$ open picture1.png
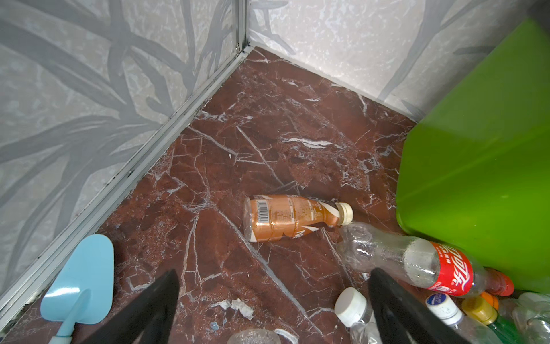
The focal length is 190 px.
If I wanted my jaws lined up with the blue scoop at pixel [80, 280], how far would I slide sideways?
231 mm to the left.
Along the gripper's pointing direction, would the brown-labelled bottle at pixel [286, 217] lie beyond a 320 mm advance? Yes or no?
No.
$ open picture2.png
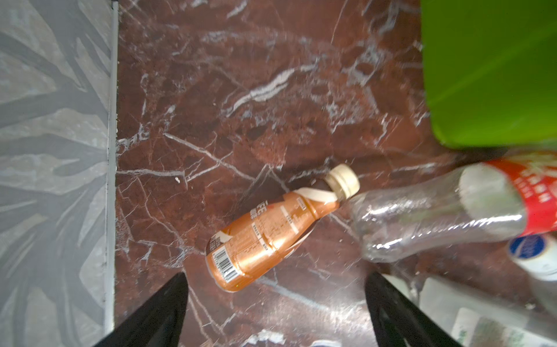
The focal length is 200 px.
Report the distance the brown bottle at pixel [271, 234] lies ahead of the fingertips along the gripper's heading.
76 mm.
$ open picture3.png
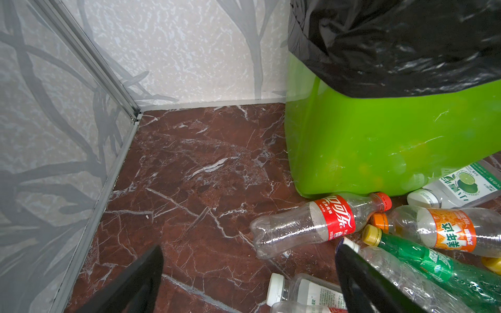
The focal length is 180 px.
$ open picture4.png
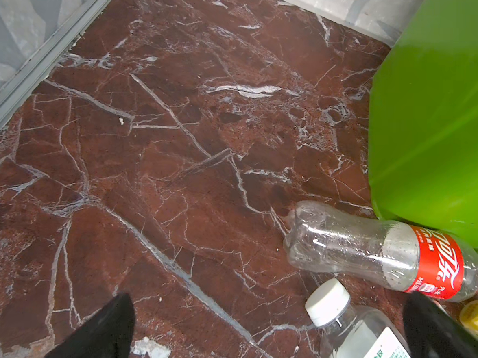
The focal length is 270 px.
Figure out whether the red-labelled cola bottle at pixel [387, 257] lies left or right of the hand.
Right.
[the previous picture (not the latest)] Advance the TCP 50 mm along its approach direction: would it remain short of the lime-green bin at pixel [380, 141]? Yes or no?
Yes.
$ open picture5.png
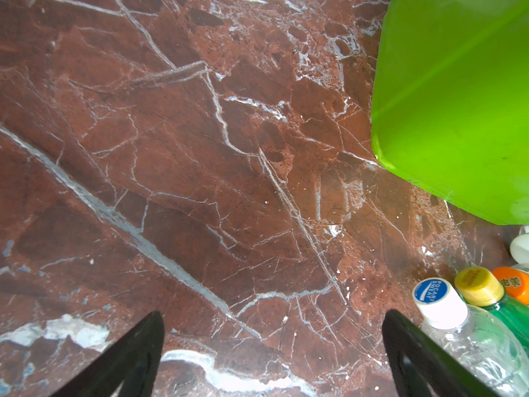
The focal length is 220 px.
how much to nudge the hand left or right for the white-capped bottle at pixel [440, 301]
127 mm to the right.
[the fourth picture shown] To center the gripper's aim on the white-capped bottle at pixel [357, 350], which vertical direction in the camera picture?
Down.
